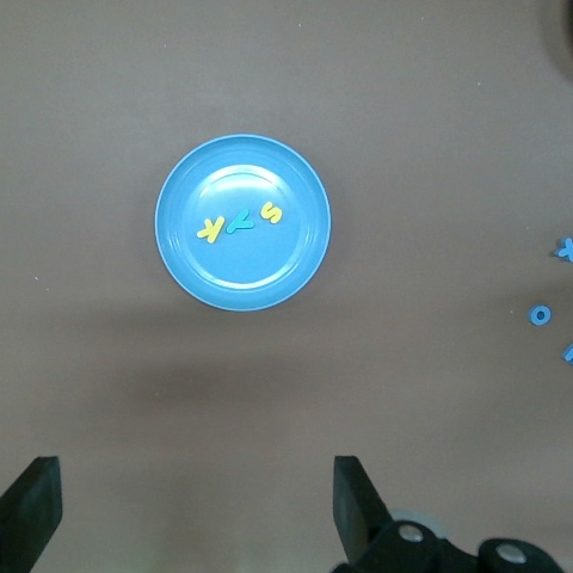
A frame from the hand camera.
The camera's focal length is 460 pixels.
Counting only the direction the gripper points, the blue plate at (241, 211) is ahead of the jaw tips by 15.0 inches.
Aligning the fingers with the blue plate at (241, 211), as seen in the wrist camera, takes a vertical move of 4.8 inches up.
The arm's lateral step to align the jaws with the blue plate at (241, 211) is 1.0 inches right.
